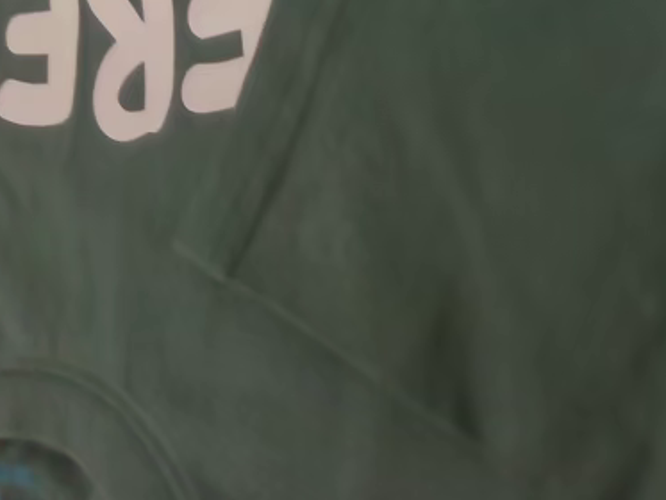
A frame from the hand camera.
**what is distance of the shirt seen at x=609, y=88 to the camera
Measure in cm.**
approx. 21.9 centimetres

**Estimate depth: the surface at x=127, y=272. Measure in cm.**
approx. 30.2 centimetres

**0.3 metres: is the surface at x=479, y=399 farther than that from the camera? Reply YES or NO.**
NO

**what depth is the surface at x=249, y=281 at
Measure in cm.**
approx. 27.5 centimetres

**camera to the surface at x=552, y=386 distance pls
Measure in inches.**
approx. 8.7 inches

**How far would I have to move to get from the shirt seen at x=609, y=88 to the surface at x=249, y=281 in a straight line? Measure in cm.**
approx. 10.4 centimetres

